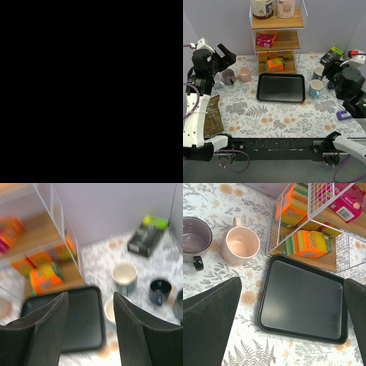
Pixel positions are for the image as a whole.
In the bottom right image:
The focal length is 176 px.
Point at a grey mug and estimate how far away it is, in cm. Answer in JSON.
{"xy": [189, 239], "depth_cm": 45.0}
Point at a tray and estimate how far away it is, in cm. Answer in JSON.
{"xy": [306, 299], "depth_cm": 59.9}
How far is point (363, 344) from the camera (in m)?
0.11
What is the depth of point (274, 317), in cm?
52.3
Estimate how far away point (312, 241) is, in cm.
57.9
